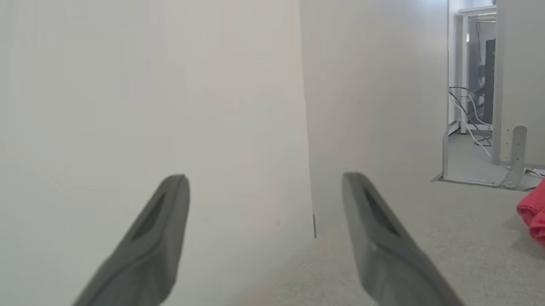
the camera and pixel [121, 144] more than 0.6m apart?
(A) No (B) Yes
(A) No

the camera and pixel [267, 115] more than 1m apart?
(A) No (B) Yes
(A) No

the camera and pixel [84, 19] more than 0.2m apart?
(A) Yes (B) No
(A) Yes

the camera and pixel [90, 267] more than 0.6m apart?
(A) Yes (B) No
(B) No

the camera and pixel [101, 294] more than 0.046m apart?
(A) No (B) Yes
(B) Yes

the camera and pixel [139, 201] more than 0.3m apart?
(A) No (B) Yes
(B) Yes

